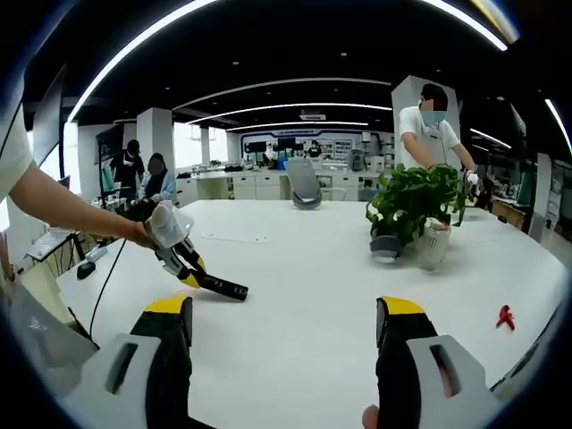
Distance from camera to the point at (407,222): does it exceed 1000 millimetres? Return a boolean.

False

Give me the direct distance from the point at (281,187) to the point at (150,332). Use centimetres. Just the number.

270.4

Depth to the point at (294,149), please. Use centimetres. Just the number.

472.6

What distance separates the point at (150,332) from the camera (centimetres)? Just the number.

5.9

